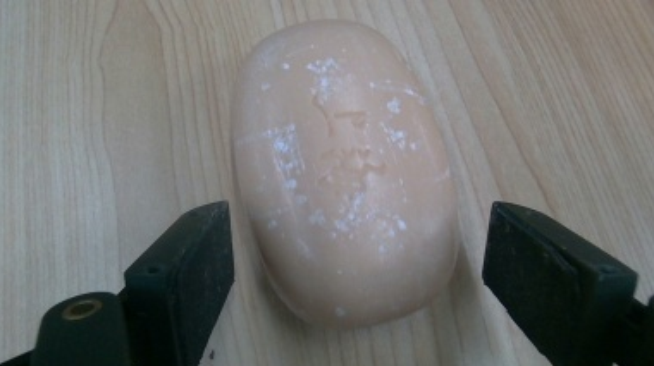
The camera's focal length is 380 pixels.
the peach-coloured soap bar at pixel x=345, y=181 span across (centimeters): 4.7
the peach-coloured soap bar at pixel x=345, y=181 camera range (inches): 3.7
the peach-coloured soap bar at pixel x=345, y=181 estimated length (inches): 3.0
